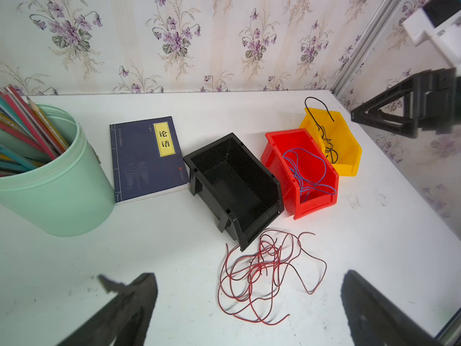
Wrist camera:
Q: My fingers vs the yellow label: how far apart, left to right? In centimetres, please. Round it. Leave out the unit. Count right as positive.
A: -20
Q: whats the distance gripper tips -> the black bin near [236, 186]
In centimetres, please. Round it. Leave out the unit.
A: 33
Q: Distance from the jaw tips to the yellow label along the approach axis? In centimetres, please. Round it. Leave out the unit.
A: 38
Q: Side offset from my fingertips to the dark blue book? In centimetres, please. Round it. Leave out the unit. Positive means right.
A: -20
Q: How far are the tips of the gripper jaws from the red bin near [285, 141]? In centimetres, please. Round it. Leave out the unit.
A: 40
Q: How far forward until the jaws are level with the dark blue book? In centimetres, please. Round it. Leave out the unit.
A: 28
